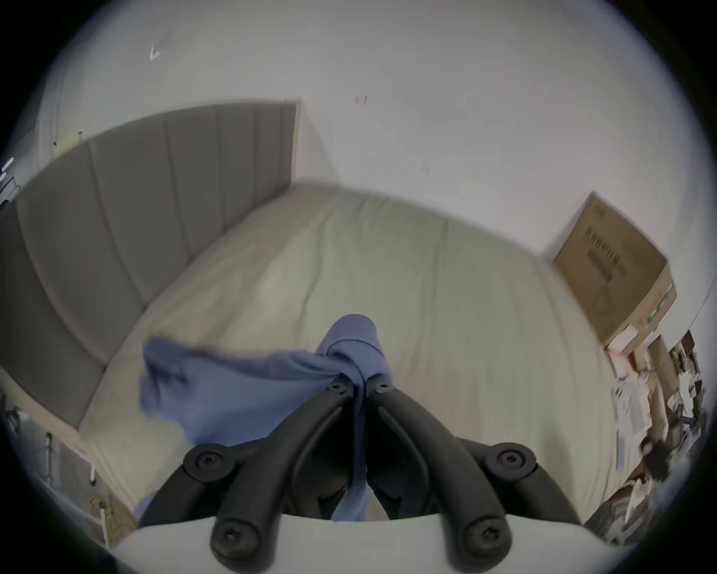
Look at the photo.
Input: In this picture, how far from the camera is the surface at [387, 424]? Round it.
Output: Depth: 0.07 metres.
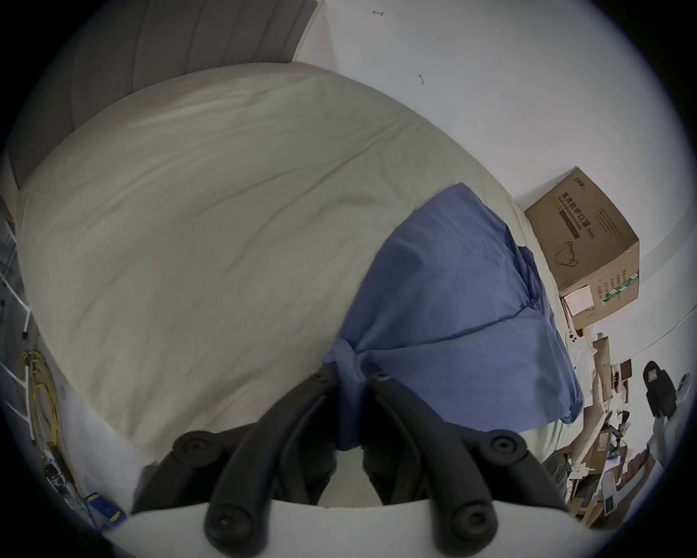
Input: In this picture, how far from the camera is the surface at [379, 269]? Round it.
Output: Depth: 0.16 metres.
